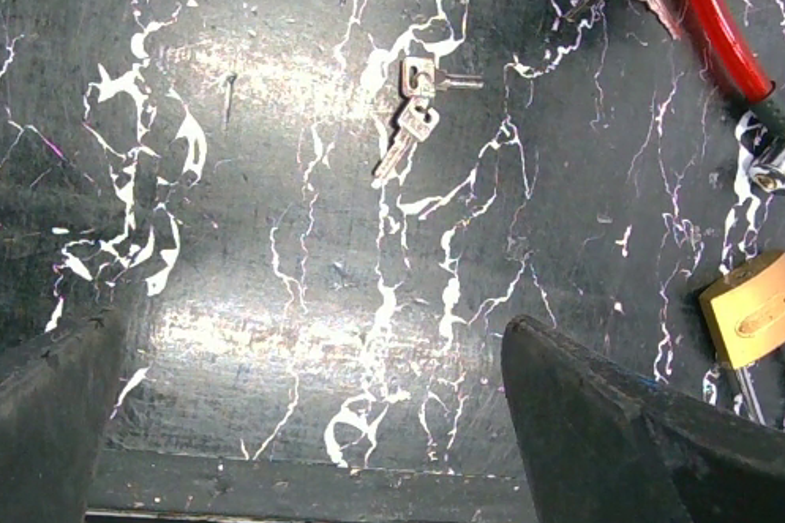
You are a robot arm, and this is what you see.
<question>Along the gripper's axis, how far is the padlock near x=752, y=302 ahead of the jaws? Answer in centimeters.</question>
<answer>12.7cm.</answer>
<question>Is the padlock near x=752, y=302 leftwards compared to the claw?</question>
<answer>No.</answer>
